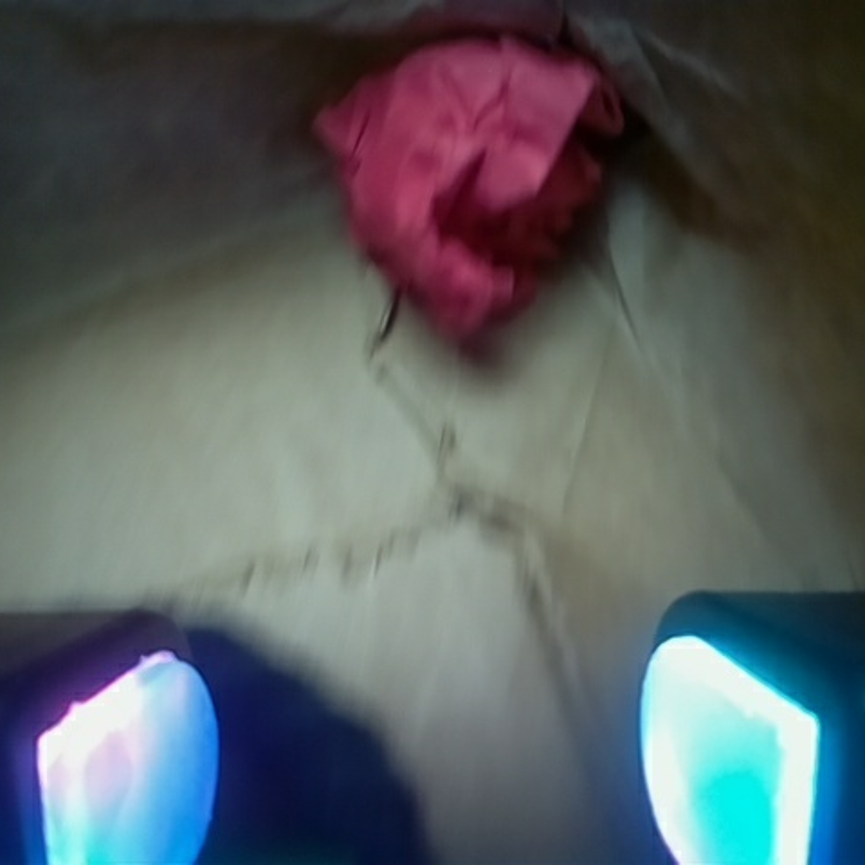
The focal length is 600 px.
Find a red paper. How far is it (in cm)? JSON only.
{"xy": [465, 166], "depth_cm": 8.8}
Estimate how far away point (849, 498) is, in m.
0.112
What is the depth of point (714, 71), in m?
0.095
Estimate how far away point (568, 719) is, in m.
0.098
